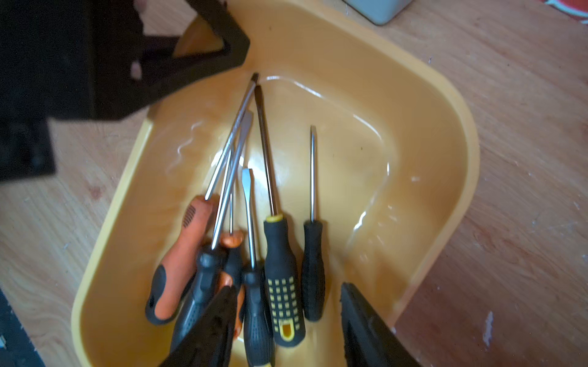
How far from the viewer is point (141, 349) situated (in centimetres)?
14.9

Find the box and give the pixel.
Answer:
[461, 133]

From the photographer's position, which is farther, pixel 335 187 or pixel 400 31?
pixel 400 31

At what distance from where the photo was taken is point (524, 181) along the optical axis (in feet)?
0.753

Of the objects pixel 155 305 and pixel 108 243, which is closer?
pixel 108 243

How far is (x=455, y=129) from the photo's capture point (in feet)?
0.330

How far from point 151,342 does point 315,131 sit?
197 mm

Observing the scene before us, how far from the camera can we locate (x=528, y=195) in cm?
22.5

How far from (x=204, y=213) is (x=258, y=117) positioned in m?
0.082

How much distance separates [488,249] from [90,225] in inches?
16.36

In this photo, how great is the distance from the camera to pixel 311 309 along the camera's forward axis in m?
0.159

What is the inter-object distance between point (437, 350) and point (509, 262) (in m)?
0.111

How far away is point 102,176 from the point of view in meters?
0.235

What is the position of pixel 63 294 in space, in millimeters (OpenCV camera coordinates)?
(-220, 104, 201)

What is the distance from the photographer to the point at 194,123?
14.1 cm

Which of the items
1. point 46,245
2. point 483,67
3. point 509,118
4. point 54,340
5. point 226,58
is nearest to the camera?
point 226,58

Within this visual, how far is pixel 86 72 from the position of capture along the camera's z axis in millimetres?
62

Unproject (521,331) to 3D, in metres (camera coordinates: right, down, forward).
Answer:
(0.215, 0.131, 0.190)
